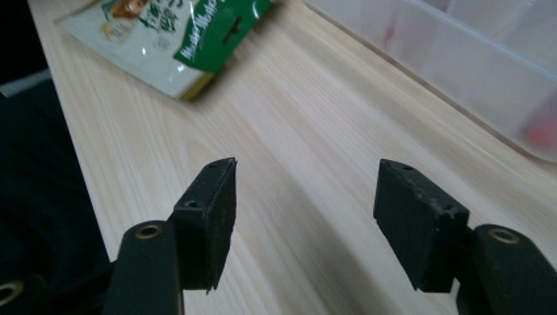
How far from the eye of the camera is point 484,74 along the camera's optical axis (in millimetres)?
123

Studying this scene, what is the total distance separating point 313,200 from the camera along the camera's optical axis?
5.87 inches

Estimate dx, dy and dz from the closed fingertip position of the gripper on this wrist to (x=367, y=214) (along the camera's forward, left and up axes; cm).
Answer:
(2.8, -3.5, -2.2)

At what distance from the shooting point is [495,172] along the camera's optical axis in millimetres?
139

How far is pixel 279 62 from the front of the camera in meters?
0.199

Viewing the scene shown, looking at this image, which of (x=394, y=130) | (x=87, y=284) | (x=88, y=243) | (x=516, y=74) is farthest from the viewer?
(x=88, y=243)

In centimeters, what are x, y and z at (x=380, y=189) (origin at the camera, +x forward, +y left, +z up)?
(9.9, -3.5, -1.1)

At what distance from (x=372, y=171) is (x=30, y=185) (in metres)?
0.280

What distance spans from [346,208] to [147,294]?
0.111 meters

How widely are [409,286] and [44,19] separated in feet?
1.269

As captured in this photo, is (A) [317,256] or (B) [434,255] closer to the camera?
(B) [434,255]

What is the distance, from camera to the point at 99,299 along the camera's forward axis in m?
0.062

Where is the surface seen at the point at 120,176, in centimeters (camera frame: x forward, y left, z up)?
(17.9, 9.9, -1.2)

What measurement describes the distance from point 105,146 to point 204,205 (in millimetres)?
158

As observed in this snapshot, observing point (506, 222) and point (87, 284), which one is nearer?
point (87, 284)

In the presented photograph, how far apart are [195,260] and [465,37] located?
134 millimetres

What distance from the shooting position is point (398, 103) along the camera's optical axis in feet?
0.547

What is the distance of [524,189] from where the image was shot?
0.133m

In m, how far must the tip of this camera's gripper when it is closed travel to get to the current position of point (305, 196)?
0.041

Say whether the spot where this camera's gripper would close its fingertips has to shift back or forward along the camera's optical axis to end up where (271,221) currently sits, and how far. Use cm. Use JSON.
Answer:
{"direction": "forward", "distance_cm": 3.6}

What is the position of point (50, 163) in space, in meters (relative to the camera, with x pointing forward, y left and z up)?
(0.259, 0.208, -0.005)

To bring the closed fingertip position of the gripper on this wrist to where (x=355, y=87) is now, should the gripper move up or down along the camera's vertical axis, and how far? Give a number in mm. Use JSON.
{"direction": "up", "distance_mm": 50}

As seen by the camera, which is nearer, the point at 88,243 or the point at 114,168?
the point at 114,168

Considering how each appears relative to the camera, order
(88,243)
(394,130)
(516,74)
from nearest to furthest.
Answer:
(516,74) < (394,130) < (88,243)

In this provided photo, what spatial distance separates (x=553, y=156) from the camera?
0.412 ft

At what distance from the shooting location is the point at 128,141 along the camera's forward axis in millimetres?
191

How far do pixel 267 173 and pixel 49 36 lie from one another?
0.877 ft
